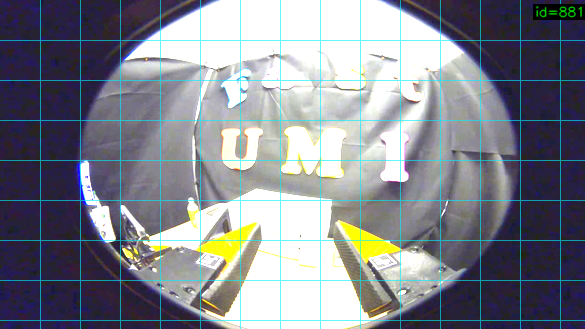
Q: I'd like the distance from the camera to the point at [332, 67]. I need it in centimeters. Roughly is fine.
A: 72 cm
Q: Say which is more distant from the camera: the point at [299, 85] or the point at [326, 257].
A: The point at [299, 85]
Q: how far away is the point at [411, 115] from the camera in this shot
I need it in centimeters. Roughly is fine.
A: 60 cm
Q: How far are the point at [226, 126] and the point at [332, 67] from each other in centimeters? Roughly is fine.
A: 86 cm
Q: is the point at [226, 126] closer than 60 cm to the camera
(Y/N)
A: N
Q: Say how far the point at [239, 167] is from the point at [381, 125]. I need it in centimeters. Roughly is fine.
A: 92 cm
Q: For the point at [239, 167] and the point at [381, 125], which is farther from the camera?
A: The point at [239, 167]
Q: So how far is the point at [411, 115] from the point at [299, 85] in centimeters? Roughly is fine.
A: 72 cm
